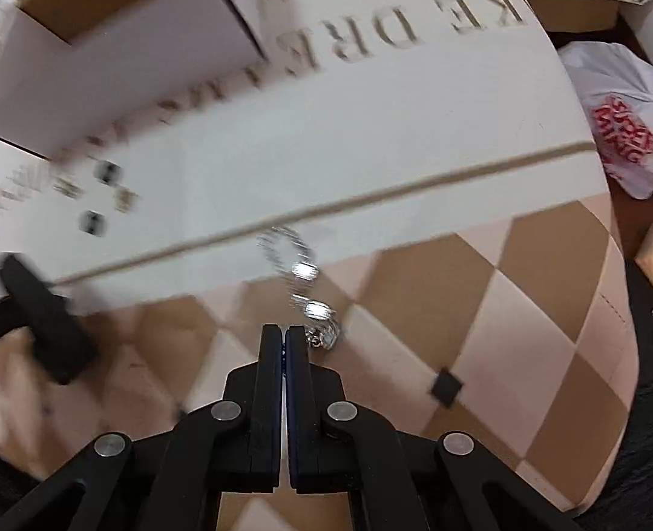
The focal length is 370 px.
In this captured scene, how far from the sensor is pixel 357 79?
0.167m

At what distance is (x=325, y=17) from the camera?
0.175 m

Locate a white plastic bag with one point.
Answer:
[629,138]

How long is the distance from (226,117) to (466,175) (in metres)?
0.123

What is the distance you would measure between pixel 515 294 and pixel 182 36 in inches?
7.49

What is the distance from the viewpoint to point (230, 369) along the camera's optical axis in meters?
0.164

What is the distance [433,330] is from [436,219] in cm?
4.6

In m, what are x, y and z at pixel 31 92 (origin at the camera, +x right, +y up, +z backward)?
(-0.158, 0.093, -0.139)

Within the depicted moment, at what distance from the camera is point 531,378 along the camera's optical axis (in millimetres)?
137

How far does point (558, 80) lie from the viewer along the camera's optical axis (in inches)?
5.73

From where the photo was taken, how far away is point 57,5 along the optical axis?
17.8cm

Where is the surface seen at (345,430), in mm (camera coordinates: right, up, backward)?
(5, -35, -74)

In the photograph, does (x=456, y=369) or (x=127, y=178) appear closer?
(x=456, y=369)

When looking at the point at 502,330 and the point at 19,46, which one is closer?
the point at 502,330

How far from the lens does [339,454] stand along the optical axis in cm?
7.2

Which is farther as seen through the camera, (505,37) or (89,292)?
(89,292)

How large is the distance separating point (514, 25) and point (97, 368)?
30.2 centimetres

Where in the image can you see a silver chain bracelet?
[298,267]

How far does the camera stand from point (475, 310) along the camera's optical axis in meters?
0.146
